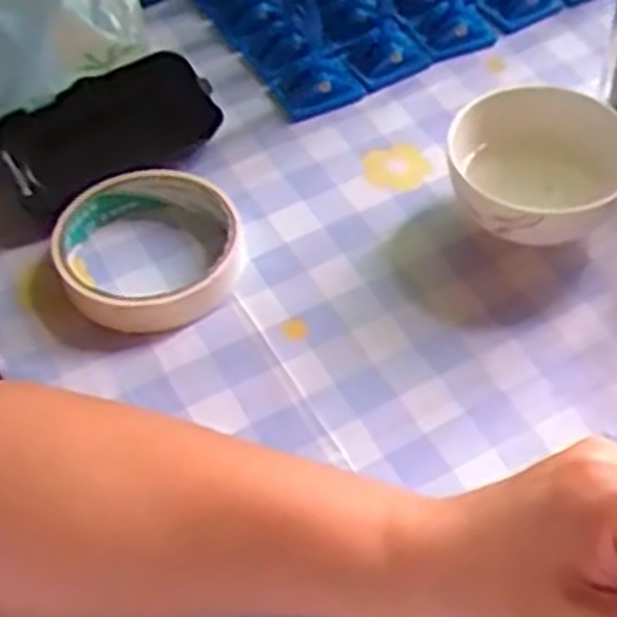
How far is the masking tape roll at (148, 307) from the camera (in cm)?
46.6
